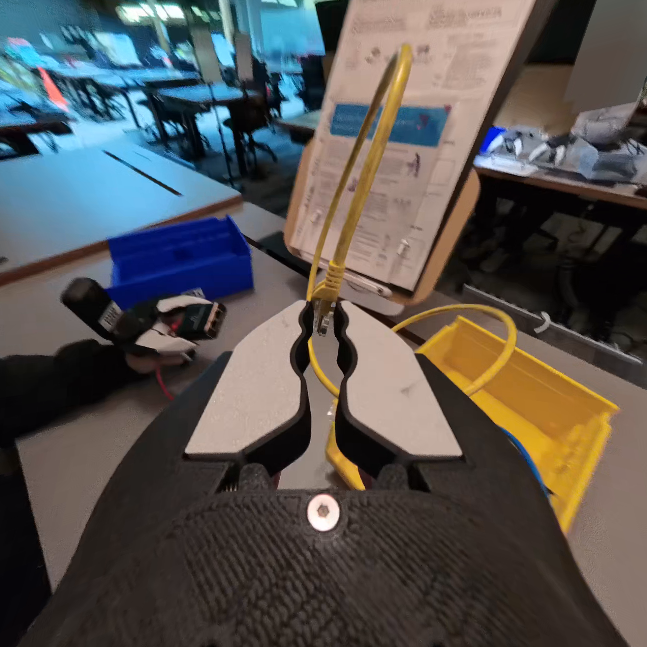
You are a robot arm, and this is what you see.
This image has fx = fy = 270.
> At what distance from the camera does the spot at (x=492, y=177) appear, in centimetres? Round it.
It's about 140 cm away.
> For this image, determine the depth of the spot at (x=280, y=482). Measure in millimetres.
Roughly 365 mm.
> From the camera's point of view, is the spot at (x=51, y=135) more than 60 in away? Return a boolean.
true
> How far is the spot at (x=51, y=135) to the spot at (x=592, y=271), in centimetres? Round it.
roughly 495 cm
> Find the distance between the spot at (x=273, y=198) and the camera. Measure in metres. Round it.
2.88 m from the camera.
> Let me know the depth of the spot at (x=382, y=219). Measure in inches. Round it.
Its depth is about 19 in.
